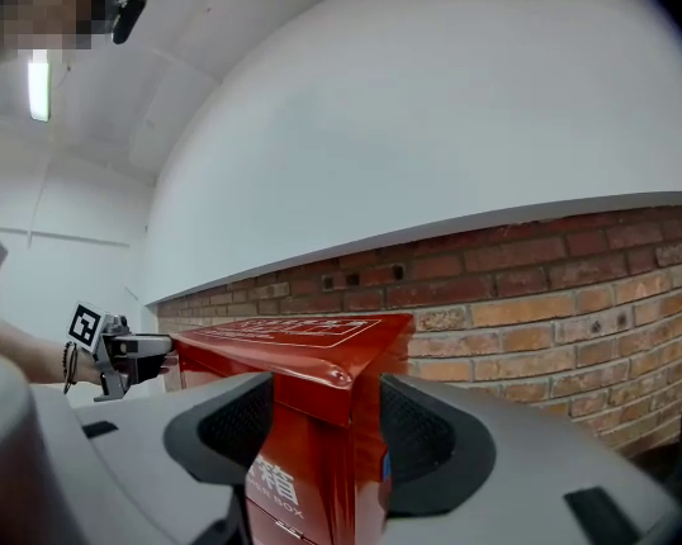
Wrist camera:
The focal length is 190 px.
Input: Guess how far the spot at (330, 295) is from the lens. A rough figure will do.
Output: about 54cm
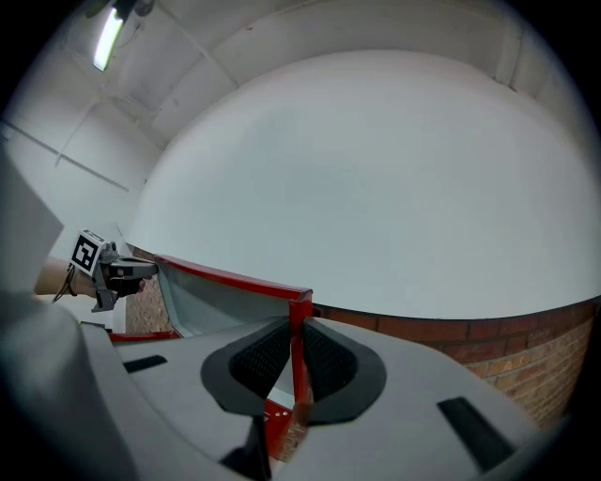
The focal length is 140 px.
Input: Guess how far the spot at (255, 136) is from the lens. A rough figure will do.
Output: about 39cm
